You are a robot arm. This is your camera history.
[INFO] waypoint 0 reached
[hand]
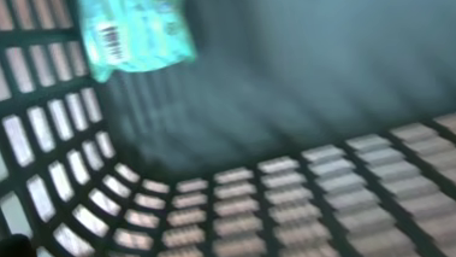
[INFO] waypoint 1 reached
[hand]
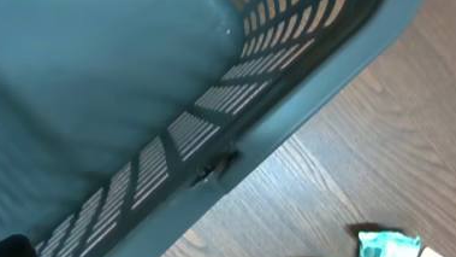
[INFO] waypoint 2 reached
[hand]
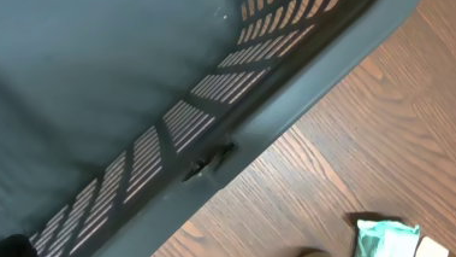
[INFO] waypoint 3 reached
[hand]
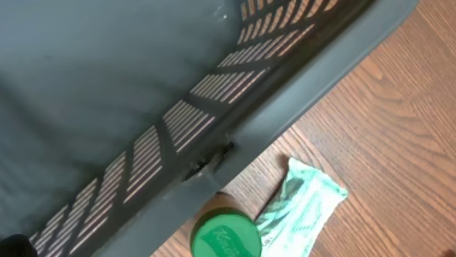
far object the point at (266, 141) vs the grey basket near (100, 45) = The grey basket near (100, 45).
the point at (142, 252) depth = 17 centimetres.
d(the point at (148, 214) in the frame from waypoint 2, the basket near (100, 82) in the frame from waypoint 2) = 27 centimetres.
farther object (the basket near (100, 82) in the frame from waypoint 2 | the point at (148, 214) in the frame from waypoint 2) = The basket near (100, 82) in the frame from waypoint 2.
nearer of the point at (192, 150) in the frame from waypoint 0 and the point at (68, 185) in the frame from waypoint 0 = The point at (68, 185) in the frame from waypoint 0.
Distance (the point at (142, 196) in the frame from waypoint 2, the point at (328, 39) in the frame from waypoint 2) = 11 centimetres.
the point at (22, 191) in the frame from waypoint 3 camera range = 41 centimetres.
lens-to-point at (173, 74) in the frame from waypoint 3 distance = 42 centimetres.
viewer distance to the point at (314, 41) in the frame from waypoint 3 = 17 centimetres.
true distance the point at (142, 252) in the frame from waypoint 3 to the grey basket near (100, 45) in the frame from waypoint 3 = 30 centimetres.
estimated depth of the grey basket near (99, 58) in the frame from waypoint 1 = 40 centimetres.
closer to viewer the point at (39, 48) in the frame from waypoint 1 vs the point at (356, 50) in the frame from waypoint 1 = The point at (356, 50) in the frame from waypoint 1.
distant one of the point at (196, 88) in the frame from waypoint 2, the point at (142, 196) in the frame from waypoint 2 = The point at (196, 88) in the frame from waypoint 2.
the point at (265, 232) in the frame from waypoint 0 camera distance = 23 centimetres.
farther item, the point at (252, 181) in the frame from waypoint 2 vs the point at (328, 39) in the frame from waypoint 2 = The point at (252, 181) in the frame from waypoint 2.
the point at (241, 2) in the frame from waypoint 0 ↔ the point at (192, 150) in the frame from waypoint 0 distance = 12 centimetres.
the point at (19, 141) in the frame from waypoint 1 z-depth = 40 centimetres.
